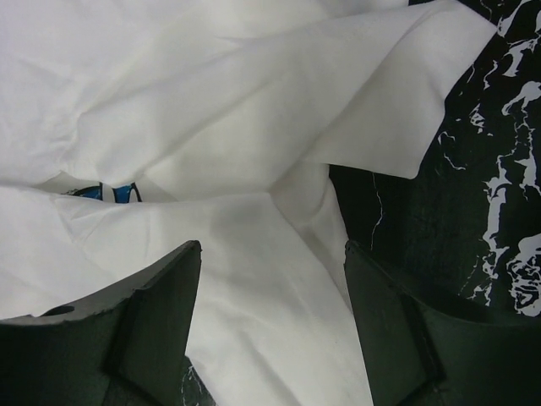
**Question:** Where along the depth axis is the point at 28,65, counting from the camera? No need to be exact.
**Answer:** I'd say 193 mm.

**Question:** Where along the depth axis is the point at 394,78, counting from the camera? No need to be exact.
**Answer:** I'd say 168 mm.

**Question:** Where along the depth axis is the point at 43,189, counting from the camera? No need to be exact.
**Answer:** I'd say 207 mm.

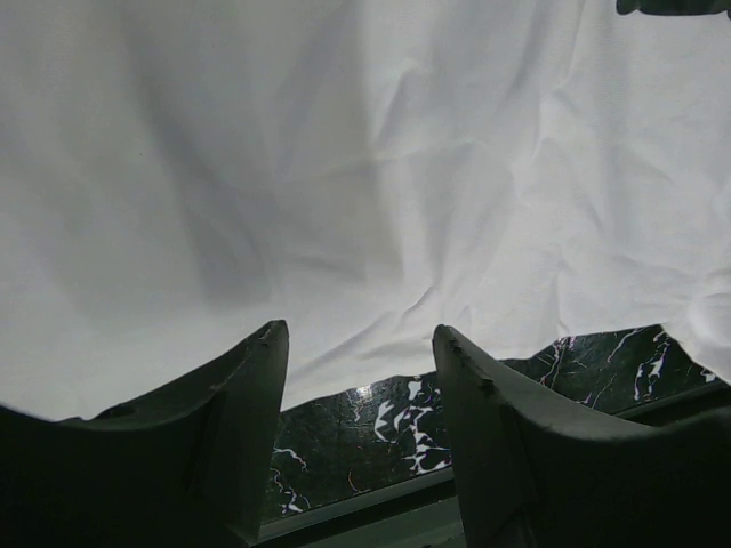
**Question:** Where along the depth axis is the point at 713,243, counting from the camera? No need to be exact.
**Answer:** I'd say 217 mm.

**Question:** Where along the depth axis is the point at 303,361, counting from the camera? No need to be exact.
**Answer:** I'd say 187 mm.

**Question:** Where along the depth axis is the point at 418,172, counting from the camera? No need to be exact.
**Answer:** I'd say 149 mm.

